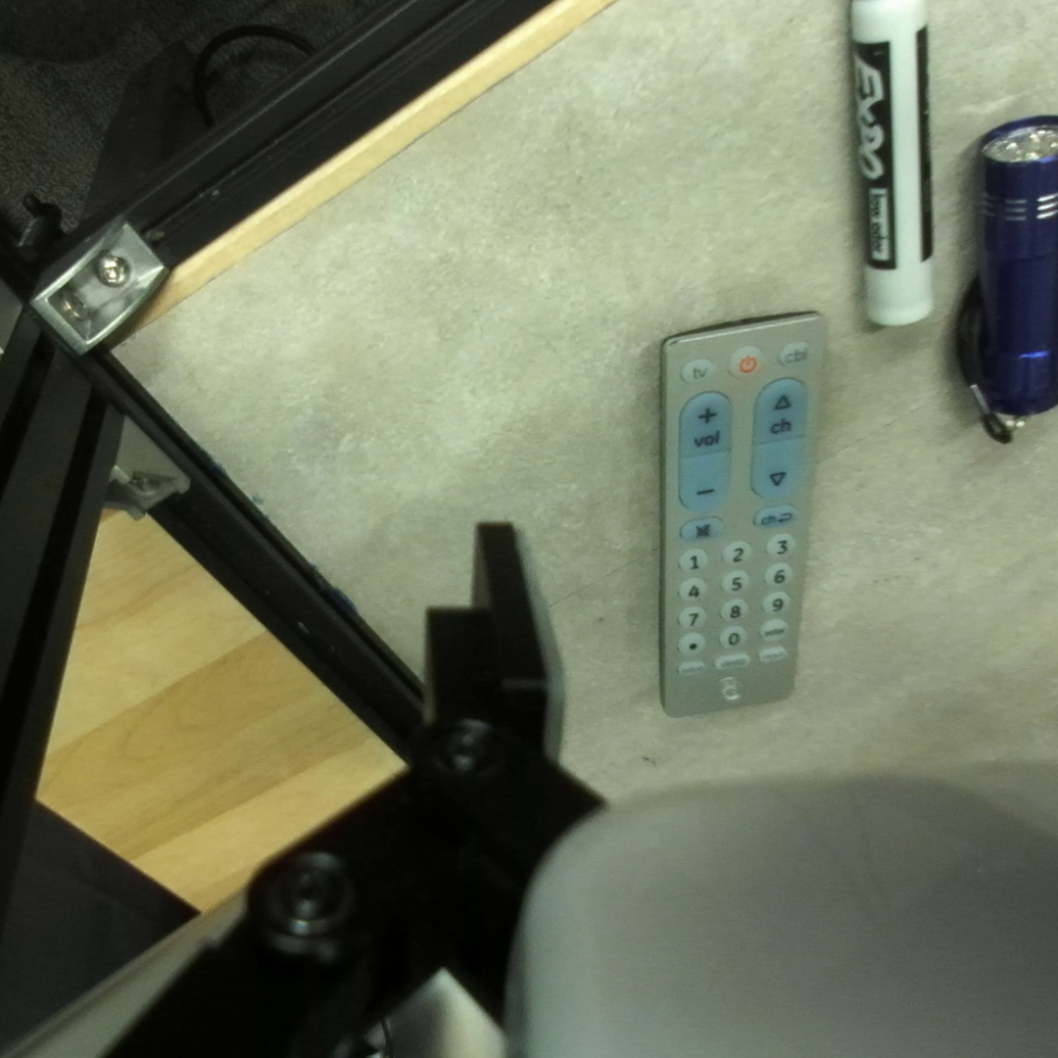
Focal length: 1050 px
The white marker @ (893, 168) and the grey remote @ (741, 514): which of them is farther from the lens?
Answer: The grey remote
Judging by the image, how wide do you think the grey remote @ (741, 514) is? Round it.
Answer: 5cm
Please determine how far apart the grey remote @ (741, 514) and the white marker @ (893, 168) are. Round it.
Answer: 11cm
